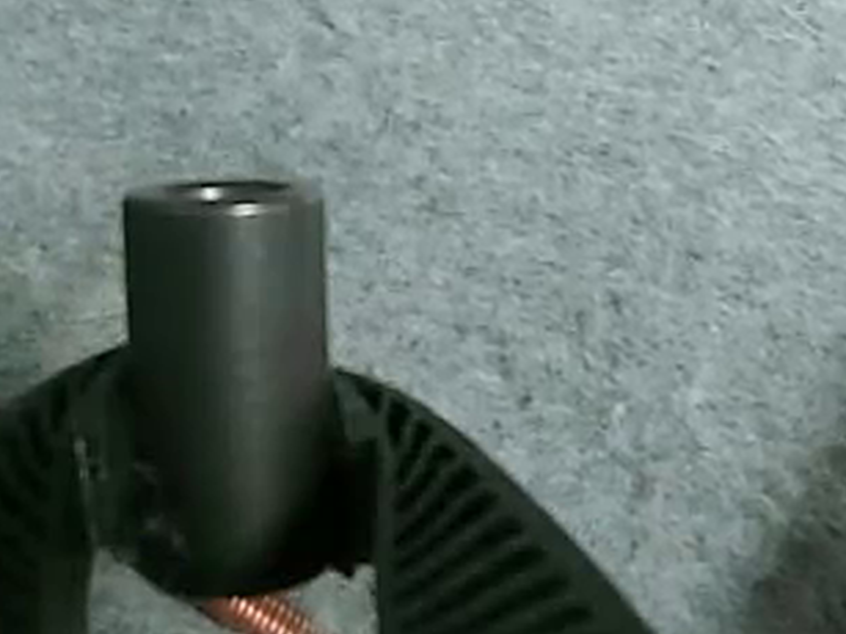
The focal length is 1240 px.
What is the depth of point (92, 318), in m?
0.238
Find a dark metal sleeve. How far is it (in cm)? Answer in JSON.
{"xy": [227, 277], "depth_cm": 11.8}
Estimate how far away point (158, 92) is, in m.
0.289
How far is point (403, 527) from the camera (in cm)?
10.5
